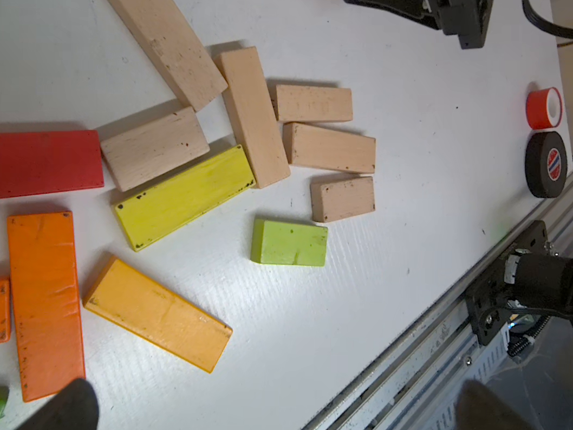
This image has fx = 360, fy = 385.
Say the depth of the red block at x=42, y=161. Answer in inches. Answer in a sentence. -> From the lens, the red block at x=42, y=161 is about 7.2 in away.
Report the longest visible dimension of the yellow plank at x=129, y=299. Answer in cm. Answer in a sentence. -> Physically, the yellow plank at x=129, y=299 is about 8.8 cm in length.
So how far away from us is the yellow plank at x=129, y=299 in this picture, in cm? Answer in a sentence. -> The depth of the yellow plank at x=129, y=299 is 20.6 cm.
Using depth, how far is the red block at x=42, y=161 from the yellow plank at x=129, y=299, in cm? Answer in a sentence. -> As the crow flies, the red block at x=42, y=161 to the yellow plank at x=129, y=299 is 8.3 cm.
